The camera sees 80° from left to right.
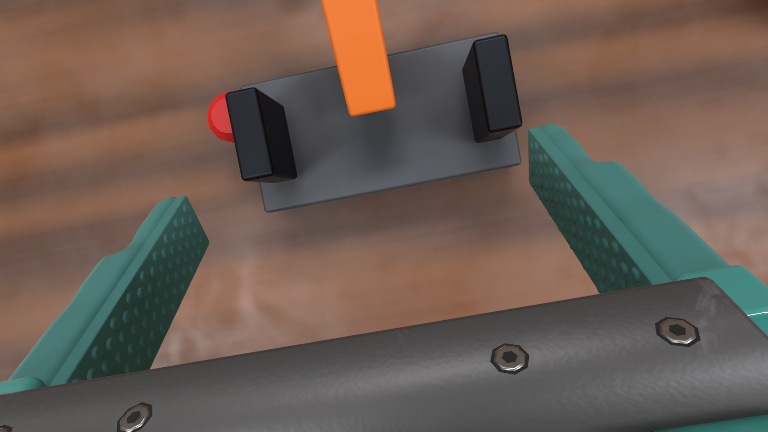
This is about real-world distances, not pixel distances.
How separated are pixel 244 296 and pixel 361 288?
0.073 metres

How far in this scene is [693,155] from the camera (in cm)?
26.3

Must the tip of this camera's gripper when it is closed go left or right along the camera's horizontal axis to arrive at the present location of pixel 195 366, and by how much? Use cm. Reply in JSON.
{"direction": "left", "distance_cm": 2.0}

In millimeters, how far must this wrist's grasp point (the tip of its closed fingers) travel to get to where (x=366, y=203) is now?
124

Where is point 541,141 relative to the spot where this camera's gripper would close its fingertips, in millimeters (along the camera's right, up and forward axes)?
(54, 13, -19)

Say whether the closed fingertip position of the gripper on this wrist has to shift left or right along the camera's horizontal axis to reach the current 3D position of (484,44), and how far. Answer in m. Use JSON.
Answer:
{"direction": "right", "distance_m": 0.050}

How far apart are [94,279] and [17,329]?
0.806 feet

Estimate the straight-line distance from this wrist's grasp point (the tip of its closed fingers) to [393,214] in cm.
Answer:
12.4

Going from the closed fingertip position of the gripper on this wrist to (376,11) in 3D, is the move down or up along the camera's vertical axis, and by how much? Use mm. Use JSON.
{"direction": "up", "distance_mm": 74}

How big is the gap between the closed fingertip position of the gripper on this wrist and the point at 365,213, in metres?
0.124

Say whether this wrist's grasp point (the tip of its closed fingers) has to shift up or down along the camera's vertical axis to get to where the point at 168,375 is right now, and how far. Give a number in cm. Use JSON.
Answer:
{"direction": "down", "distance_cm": 3.2}

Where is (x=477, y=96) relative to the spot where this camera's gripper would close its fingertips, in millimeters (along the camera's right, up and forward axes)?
(50, 45, 55)

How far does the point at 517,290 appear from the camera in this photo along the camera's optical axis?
27.3cm

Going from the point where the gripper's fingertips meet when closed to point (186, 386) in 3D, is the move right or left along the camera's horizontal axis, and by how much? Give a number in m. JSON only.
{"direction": "left", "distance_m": 0.020}

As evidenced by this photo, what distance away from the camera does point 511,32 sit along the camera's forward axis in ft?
0.871

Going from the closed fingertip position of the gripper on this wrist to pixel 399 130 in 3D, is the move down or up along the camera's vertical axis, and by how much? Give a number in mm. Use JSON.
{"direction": "up", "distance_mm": 36}

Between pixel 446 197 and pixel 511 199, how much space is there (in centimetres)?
3.8

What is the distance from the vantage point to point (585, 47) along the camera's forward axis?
263mm

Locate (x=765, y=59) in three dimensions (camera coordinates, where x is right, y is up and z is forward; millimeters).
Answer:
(213, 87, 258)

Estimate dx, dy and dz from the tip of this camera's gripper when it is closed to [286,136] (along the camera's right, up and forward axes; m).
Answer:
(-0.042, 0.032, 0.085)
